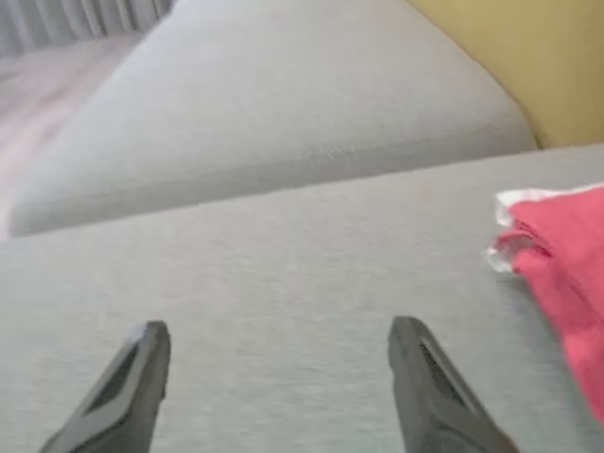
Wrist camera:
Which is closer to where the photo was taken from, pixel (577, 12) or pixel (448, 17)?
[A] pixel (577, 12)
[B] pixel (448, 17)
[A]
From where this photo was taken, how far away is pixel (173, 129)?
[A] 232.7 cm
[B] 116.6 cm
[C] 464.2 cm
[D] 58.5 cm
[D]
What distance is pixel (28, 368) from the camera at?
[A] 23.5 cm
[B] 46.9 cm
[A]
